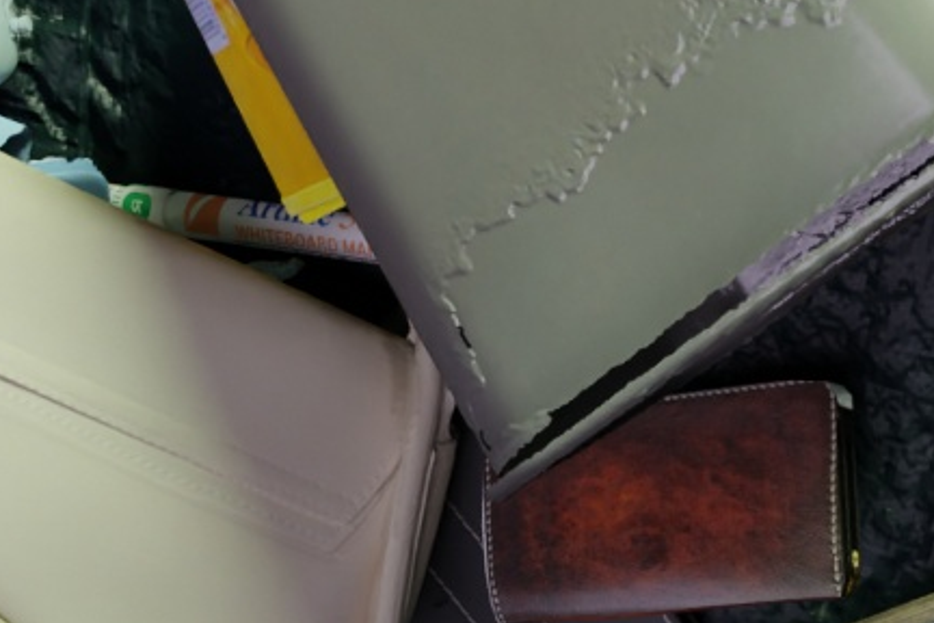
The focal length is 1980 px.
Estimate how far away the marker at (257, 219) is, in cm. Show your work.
Opposite edges: (116, 204), (364, 240)
Real span across the view ≈ 9.0 cm
Span in the image = √((364 − 116)² + (240 − 204)²) = 251 px
Depth = focal length × real span ÷ span in the image = 1980 × 9.0 ÷ 251 = 71.0 cm
